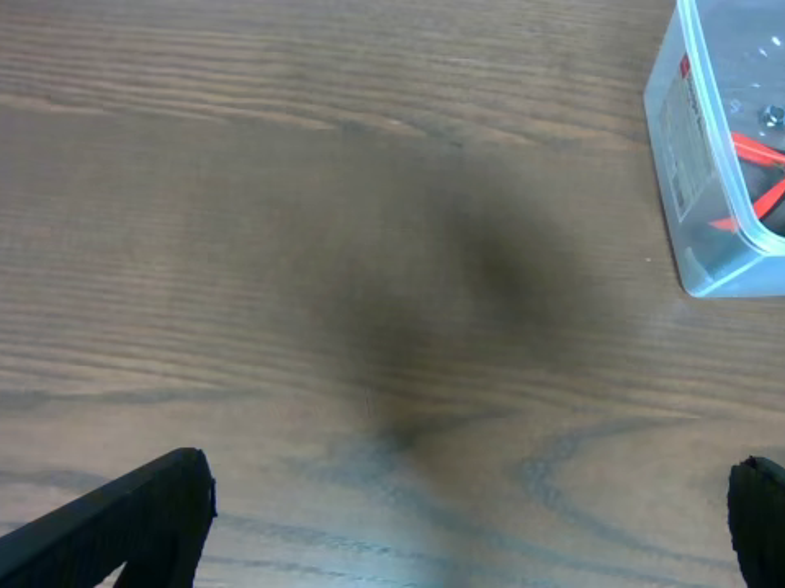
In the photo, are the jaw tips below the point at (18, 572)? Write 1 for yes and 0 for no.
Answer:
0.
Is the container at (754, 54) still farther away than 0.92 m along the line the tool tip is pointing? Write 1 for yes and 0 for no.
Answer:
0
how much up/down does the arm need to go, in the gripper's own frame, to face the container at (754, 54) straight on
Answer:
0.060 m up.
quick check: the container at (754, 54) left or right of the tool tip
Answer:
Right.
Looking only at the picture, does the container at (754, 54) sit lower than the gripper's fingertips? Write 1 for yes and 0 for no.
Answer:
0.
